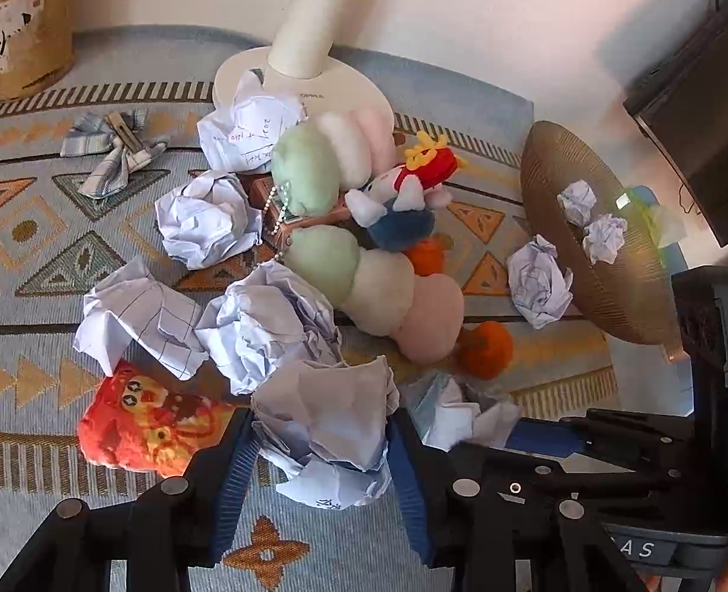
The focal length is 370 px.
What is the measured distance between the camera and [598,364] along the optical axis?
328mm

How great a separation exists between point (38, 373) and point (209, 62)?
0.29 meters

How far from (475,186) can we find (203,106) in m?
0.25

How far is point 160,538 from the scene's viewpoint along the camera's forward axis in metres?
0.05

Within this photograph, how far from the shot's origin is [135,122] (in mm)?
196

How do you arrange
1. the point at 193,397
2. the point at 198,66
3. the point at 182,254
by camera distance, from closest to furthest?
1. the point at 193,397
2. the point at 182,254
3. the point at 198,66

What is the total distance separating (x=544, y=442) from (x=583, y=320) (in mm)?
227

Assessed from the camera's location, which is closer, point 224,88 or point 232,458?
point 232,458

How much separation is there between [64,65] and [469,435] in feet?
1.33

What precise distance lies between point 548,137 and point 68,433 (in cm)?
49.3

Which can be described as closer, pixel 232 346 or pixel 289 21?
pixel 232 346

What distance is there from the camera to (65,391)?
0.13 metres

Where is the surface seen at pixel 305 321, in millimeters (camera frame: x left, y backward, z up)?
(25, -155, -11)

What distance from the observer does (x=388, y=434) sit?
10.6cm

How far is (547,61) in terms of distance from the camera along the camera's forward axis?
0.35m

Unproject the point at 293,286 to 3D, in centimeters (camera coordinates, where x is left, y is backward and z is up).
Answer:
(3.1, -16.0, 0.4)

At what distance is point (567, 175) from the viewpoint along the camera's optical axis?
0.40 metres

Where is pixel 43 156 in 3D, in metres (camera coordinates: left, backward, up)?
(0.217, -0.167, 0.105)

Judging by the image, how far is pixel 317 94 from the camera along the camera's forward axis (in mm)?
270

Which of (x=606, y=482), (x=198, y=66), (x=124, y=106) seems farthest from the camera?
(x=198, y=66)

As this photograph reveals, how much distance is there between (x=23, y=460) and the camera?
0.11 meters

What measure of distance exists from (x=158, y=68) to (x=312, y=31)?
138 mm
